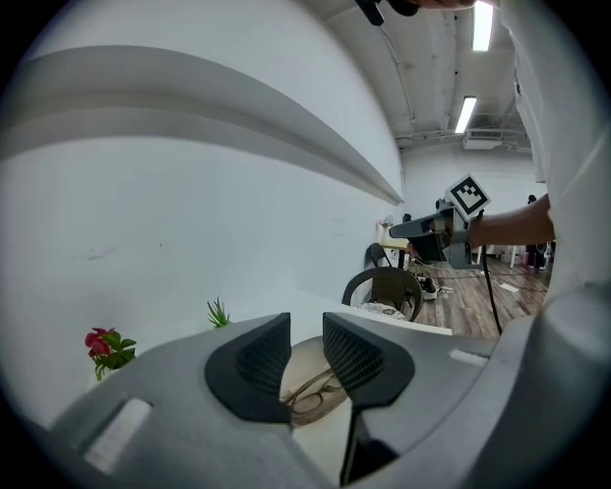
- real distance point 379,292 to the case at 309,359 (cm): 100.3
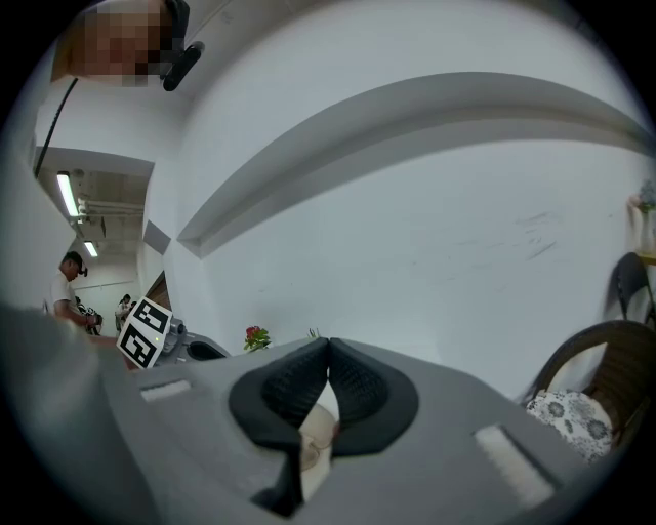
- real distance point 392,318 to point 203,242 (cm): 120.0
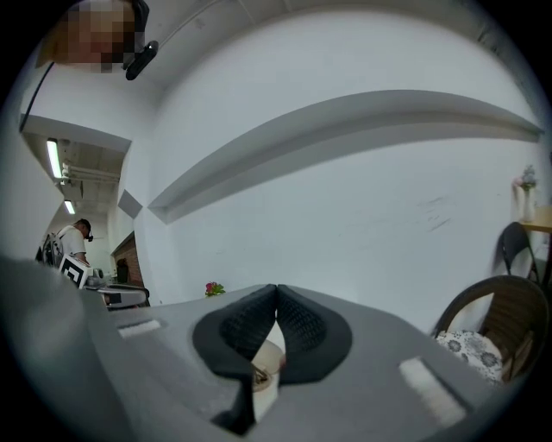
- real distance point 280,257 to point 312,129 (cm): 59.1
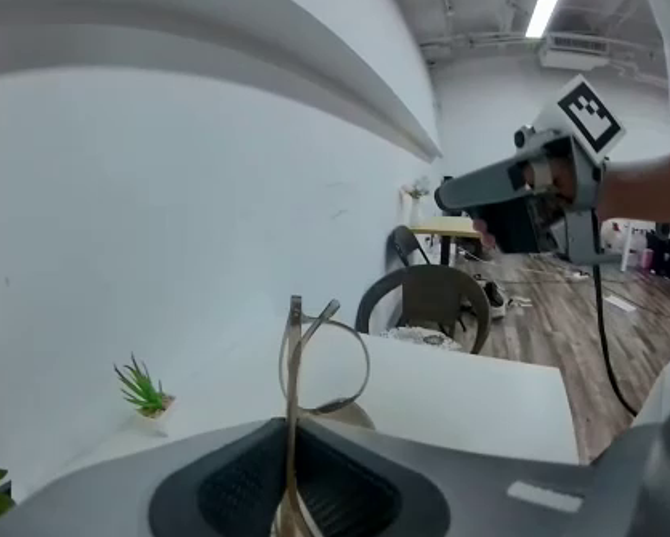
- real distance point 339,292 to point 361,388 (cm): 62.2
